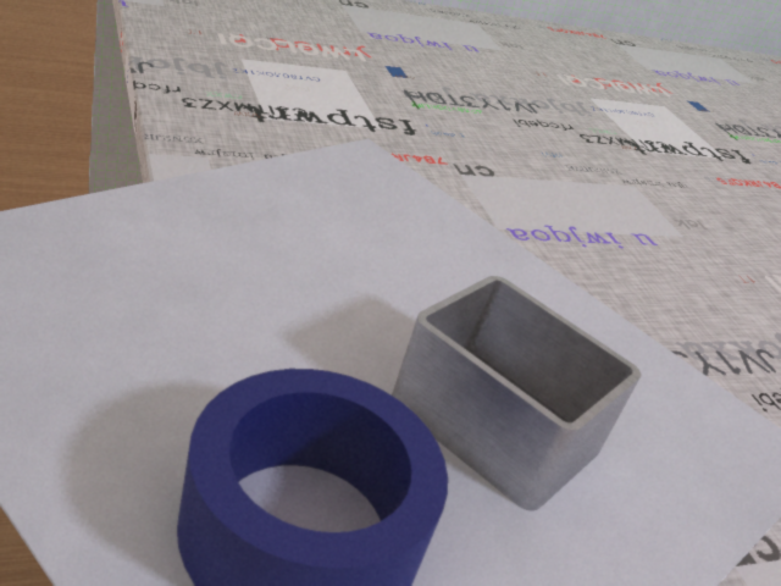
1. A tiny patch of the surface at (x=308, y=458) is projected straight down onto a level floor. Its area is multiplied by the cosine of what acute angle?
90 degrees
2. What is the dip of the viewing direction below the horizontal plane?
34 degrees
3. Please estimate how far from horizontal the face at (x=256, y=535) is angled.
0 degrees
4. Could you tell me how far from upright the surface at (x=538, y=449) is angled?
0 degrees
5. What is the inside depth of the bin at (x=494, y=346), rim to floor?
5.3 cm
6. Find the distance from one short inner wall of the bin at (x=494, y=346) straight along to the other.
9.0 cm
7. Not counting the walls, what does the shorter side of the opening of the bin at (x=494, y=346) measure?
6.8 cm
